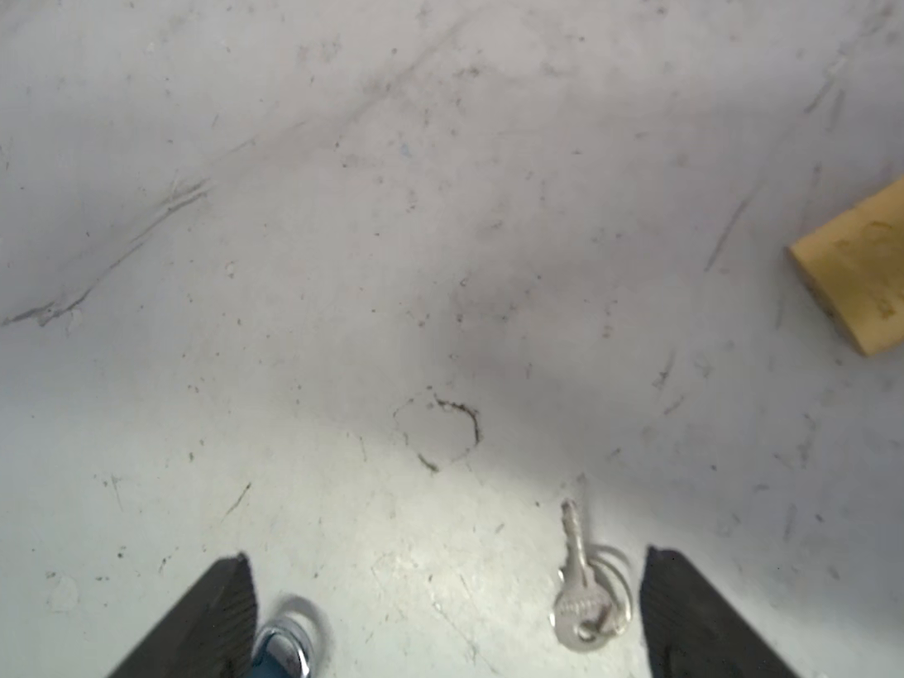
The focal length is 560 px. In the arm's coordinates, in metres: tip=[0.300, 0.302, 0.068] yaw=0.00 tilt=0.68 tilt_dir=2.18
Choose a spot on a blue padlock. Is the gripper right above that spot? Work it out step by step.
Blue padlock: pixel (283, 666)
Spot straight below the gripper: (520, 492)
Gap right in the picture: about -0.073 m
Gap up in the picture: about -0.055 m
Picture right, in the arm's axes = (cos(yaw), sin(yaw)) = (cos(0.00), sin(0.00)) = (1.000, 0.000)
Picture up, in the arm's axes = (-sin(yaw), cos(yaw)) = (0.000, 1.000)
Move = gap right * picture right + gap up * picture up = -0.073 * (1.000, 0.000) + (-0.055) * (0.000, 1.000) = (-0.073, -0.055) m
New position = tip + move = (0.300, 0.302) + (-0.073, -0.055) = (0.227, 0.247) m
Length of the move = sqrt((-0.073)^2 + (-0.055)^2) = 0.091 m
Lined up (within 0.02 m)? 0.091 >= 0.02, so no
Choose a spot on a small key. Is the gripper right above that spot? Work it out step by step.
Small key: pixel (581, 608)
Spot straight below the gripper: (520, 492)
Gap right in the picture: about 0.014 m
Gap up in the picture: about -0.023 m
Picture right, in the arm's axes = (cos(yaw), sin(yaw)) = (cos(0.00), sin(0.00)) = (1.000, 0.000)
Picture up, in the arm's axes = (-sin(yaw), cos(yaw)) = (0.000, 1.000)
Move = gap right * picture right + gap up * picture up = 0.014 * (1.000, 0.000) + (-0.023) * (0.000, 1.000) = (0.014, -0.023) m
New position = tip + move = (0.300, 0.302) + (0.014, -0.023) = (0.314, 0.279) m
Length of the move = sqrt(0.014^2 + (-0.023)^2) = 0.027 m
Lined up (within 0.02 m)? 0.027 >= 0.02, so no
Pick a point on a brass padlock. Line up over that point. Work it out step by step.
Brass padlock: pixel (890, 264)
Spot straight below the gripper: (520, 492)
Gap right in the picture: about 0.075 m
Gap up in the picture: about 0.051 m
Picture right, in the arm's axes = (cos(yaw), sin(yaw)) = (cos(0.00), sin(0.00)) = (1.000, 0.000)
Picture up, in the arm's axes = (-sin(yaw), cos(yaw)) = (0.000, 1.000)
Move = gap right * picture right + gap up * picture up = 0.075 * (1.000, 0.000) + 0.051 * (0.000, 1.000) = (0.075, 0.051) m
New position = tip + move = (0.300, 0.302) + (0.075, 0.051) = (0.375, 0.353) m
Length of the move = sqrt(0.075^2 + 0.051^2) = 0.091 m
Lined up before moving (within 0.02 m)? 0.091 >= 0.02, so no
